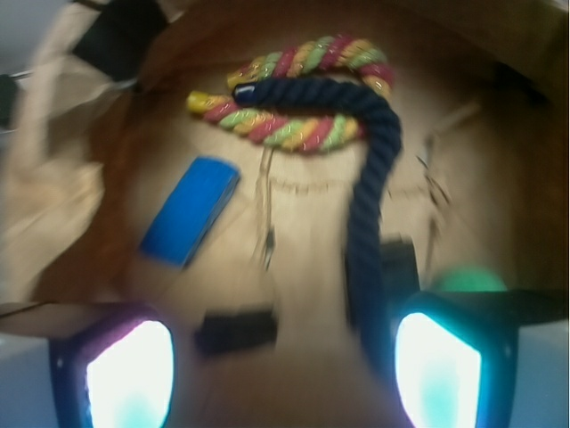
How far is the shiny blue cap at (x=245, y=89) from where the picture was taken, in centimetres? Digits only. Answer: 17.6
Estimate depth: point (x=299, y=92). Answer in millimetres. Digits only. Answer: 169
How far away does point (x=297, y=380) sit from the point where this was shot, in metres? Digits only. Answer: 0.183
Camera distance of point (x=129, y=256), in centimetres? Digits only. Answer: 18.9
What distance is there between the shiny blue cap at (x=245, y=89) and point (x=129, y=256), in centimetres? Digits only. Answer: 12.9
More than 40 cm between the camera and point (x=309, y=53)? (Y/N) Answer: N
